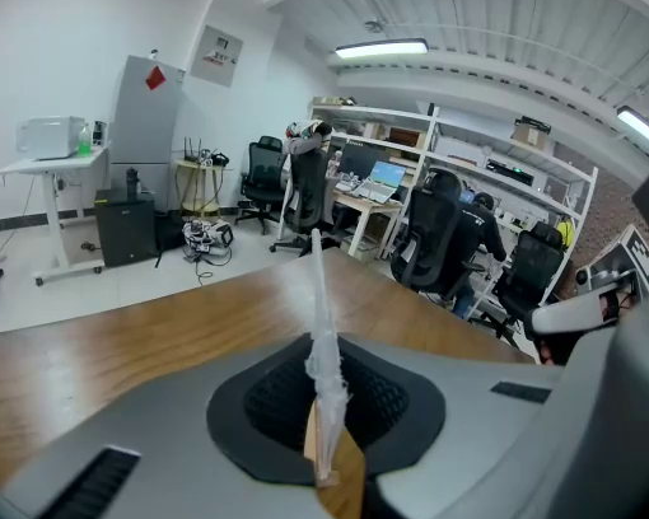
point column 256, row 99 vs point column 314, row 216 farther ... Point column 256, row 99
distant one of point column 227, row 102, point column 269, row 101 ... Point column 269, row 101
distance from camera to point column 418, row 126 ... 2.14 meters
